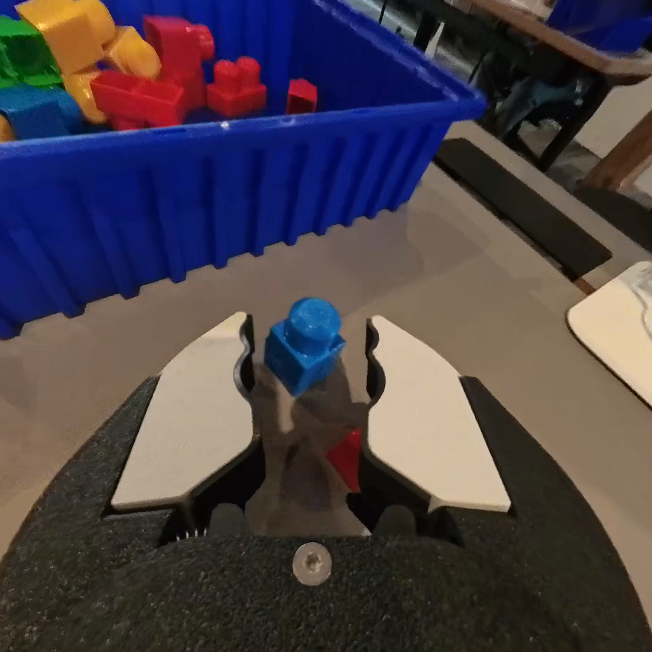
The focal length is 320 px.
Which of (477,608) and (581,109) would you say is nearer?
(477,608)

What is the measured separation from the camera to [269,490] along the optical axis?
0.532 feet

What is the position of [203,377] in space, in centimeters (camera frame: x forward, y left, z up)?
(8.9, 3.5, -1.5)

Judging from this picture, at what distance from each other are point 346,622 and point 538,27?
1835mm

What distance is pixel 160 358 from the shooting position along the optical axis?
0.614 ft

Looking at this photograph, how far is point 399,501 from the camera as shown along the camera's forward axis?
67 millimetres

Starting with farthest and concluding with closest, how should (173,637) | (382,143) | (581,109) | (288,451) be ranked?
(581,109) > (382,143) > (288,451) > (173,637)

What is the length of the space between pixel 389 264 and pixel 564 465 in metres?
0.192

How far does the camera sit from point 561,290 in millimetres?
332

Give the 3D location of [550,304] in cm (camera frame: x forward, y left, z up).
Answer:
(31.4, -20.9, 1.9)

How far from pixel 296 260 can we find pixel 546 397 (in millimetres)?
218

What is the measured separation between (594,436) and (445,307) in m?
0.138

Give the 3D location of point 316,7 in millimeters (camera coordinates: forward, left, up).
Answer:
(355, 12, 332)

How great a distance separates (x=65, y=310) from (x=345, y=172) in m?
0.212

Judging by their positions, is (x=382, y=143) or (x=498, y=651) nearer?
(x=498, y=651)

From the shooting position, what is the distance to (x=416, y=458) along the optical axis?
0.224 feet

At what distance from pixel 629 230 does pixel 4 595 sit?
1.593m

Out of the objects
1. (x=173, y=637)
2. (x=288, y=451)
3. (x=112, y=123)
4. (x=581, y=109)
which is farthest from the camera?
(x=581, y=109)

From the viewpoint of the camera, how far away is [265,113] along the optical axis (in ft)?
1.269

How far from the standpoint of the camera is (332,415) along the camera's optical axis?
195mm

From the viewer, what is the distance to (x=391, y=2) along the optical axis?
4.175 m

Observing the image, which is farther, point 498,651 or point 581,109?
point 581,109

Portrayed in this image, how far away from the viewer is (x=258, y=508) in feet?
0.512
